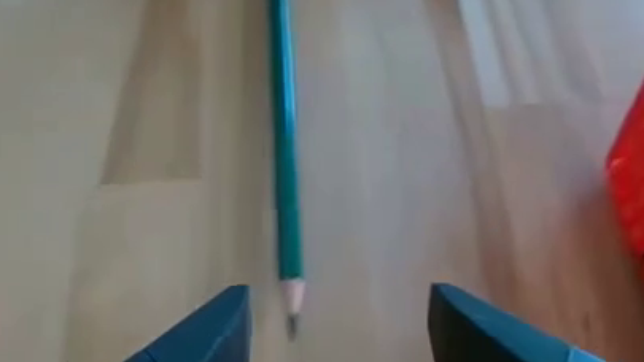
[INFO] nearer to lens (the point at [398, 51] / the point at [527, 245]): The point at [527, 245].
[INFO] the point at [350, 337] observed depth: 13.8 centimeters.
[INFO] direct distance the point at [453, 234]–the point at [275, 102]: 7.1 centimeters.
